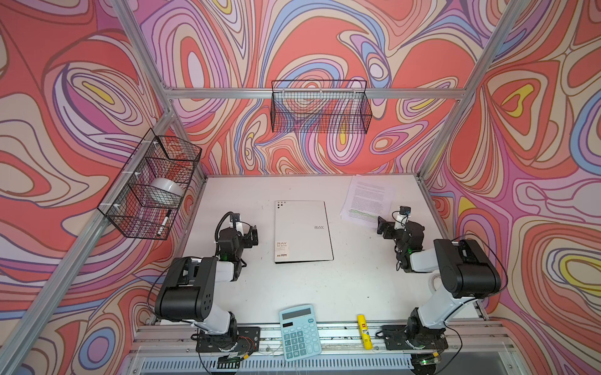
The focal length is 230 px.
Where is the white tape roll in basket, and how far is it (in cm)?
(164, 186), 74.7 cm
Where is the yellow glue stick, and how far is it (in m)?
(361, 319), 0.773 m
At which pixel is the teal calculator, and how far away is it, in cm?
(299, 326), 75.1 cm
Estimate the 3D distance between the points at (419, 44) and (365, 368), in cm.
110.4
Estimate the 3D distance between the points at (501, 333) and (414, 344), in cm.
33.2
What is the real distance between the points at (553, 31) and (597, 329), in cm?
76.2
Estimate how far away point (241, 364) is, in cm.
70.7
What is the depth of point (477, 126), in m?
0.87
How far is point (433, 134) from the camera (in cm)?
110.3
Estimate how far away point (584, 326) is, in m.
0.55
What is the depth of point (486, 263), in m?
0.50
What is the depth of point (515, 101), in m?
0.73
